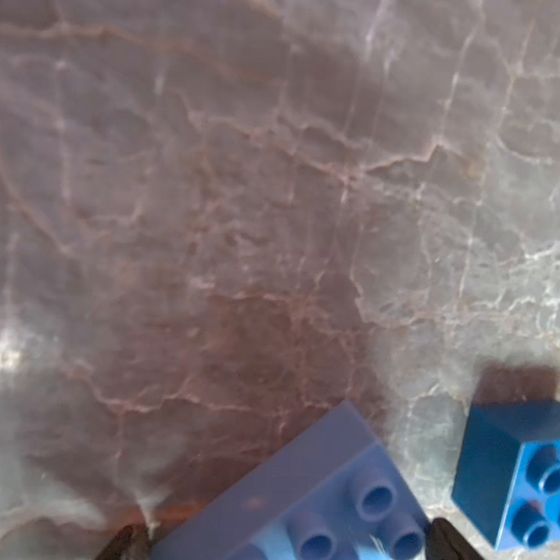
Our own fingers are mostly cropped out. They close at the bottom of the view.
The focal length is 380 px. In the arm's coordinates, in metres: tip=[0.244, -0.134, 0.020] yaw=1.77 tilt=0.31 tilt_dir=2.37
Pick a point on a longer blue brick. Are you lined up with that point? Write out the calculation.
Longer blue brick: at (251, 503)
Spot straight below the gripper: (286, 541)
Offset right in the image ≈ -0.009 m
Offset up in the image ≈ 0.012 m
Image right, in the arm's axes = (cos(yaw), sin(yaw)) = (cos(1.77), sin(1.77)) = (-0.198, 0.980)
Image up, in the arm's axes = (-sin(yaw), cos(yaw)) = (-0.980, -0.198)
Move = offset right * image right + offset up * image up = -0.009 * (-0.198, 0.980) + 0.012 * (-0.980, -0.198) = (-0.010, -0.011) m
New position = tip + move = (0.244, -0.134) + (-0.010, -0.011) = (0.234, -0.145) m
Distance to move = sqrt((-0.010)^2 + (-0.011)^2) = 0.015 m
Lined up (within 0.02 m)? 0.015 < 0.02, so yes
